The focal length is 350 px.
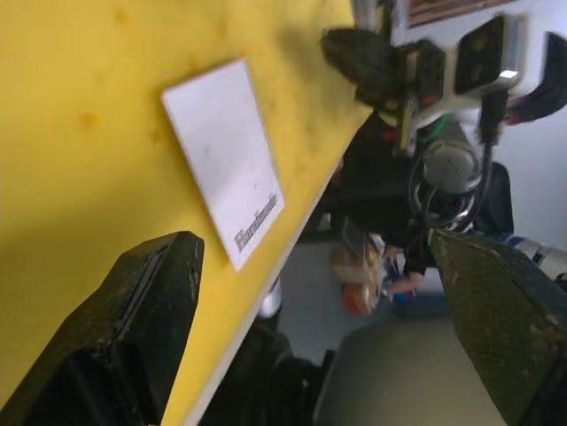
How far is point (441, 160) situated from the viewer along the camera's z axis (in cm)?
31.7

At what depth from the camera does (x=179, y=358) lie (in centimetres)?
7.8

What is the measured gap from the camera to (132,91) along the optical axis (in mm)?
120

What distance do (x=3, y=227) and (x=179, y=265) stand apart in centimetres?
4.6

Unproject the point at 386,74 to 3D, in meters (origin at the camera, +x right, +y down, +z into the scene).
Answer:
(0.070, -0.096, 0.238)

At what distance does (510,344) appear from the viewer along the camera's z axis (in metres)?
0.067

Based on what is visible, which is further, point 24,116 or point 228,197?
point 228,197

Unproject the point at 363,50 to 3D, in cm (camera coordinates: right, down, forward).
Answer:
(5.0, -10.6, 22.1)

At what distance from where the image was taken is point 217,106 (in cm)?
15.2

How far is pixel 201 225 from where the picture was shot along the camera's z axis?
153 millimetres

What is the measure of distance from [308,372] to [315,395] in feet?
0.099

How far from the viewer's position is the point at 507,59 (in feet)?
0.670

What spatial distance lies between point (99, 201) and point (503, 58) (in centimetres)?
22.9

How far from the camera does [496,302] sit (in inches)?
2.82

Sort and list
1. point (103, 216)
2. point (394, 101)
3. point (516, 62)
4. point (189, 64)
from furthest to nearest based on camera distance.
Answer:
1. point (394, 101)
2. point (516, 62)
3. point (189, 64)
4. point (103, 216)

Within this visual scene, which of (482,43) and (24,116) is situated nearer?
(24,116)

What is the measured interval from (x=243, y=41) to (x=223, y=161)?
0.078m

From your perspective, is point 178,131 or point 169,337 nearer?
point 169,337

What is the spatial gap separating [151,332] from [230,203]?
10.2 cm

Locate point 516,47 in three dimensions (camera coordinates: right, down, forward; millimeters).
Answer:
(138, -100, 205)

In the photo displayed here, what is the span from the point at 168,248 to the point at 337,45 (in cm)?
18.4

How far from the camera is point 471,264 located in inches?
3.20

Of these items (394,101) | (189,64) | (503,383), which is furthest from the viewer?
(394,101)
